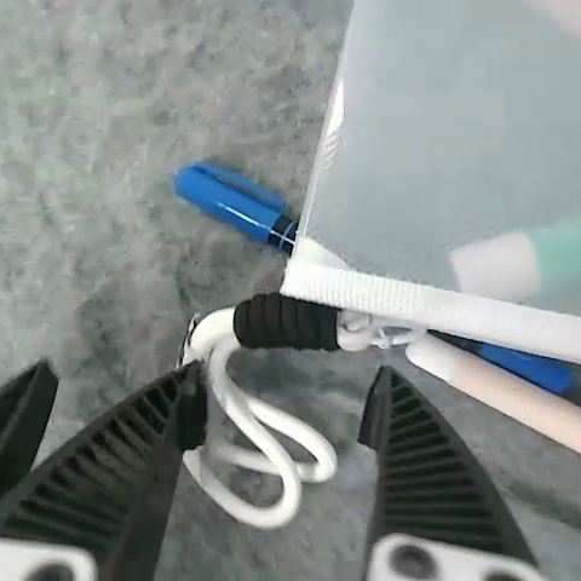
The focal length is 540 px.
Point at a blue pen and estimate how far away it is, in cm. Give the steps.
Position in the image: (222, 193)
Edge pixels: (177, 172), (295, 231)
Apparent size = √((295 - 177)² + (231 - 172)²) = 132 px
Physical size ≈ 4.8 cm
Depth = focal length · physical size / apparent size = 540 · 4.8 / 132 = 19.6 cm
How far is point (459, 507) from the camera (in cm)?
8.6
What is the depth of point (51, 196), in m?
0.222
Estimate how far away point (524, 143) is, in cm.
16.6
